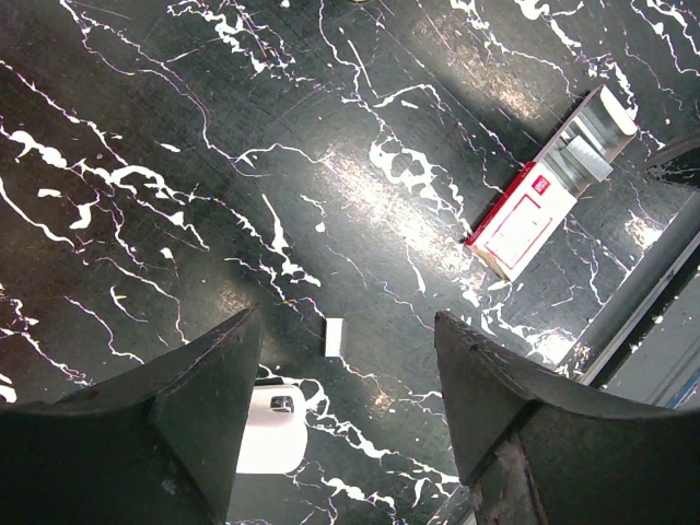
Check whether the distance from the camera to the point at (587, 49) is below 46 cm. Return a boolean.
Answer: True
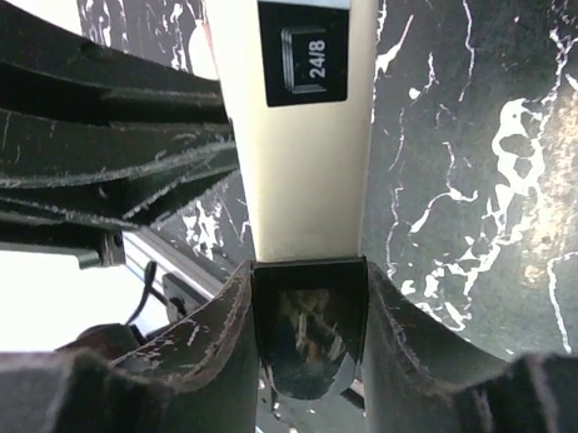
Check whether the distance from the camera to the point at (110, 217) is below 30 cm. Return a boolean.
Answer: True
